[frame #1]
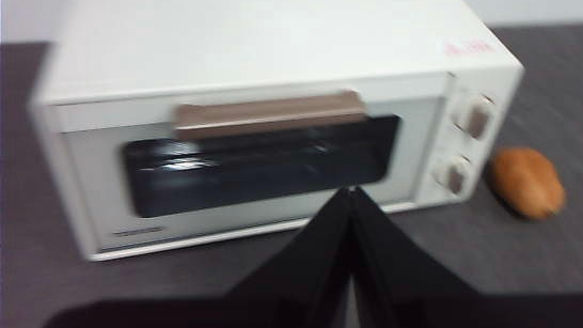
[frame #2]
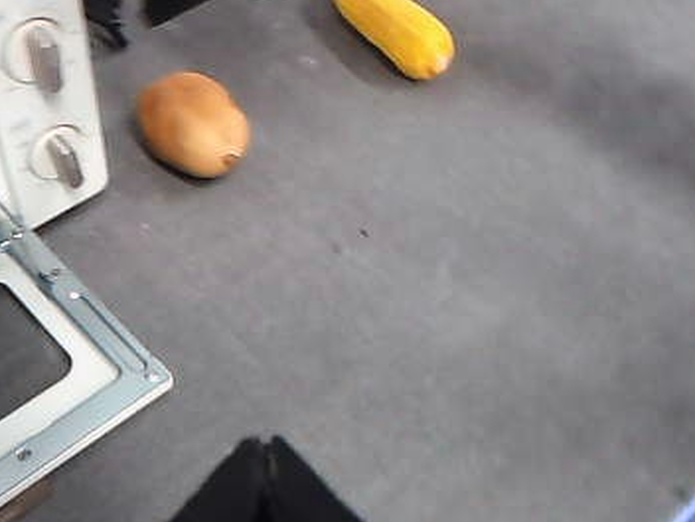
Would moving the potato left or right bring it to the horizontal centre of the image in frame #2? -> right
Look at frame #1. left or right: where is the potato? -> right
